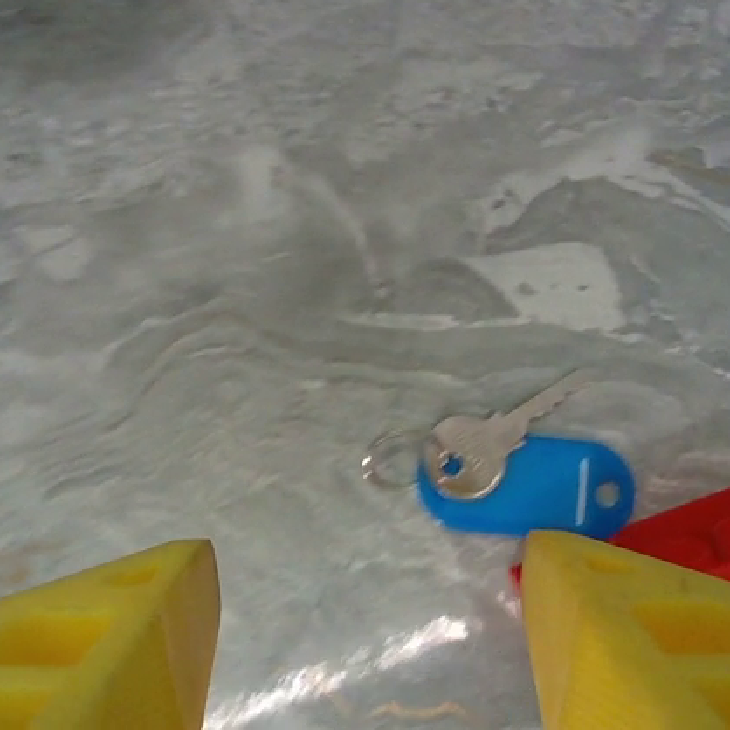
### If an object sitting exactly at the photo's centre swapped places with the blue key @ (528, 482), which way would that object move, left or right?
right

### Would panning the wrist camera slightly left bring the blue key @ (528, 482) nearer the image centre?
no

